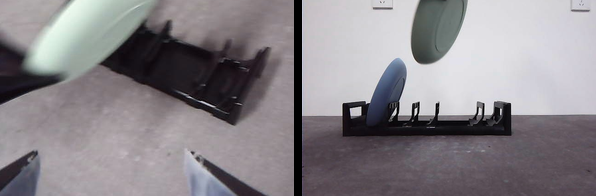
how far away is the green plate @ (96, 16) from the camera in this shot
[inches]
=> 13.4 in
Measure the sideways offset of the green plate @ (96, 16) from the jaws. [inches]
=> Left: 0.9 in
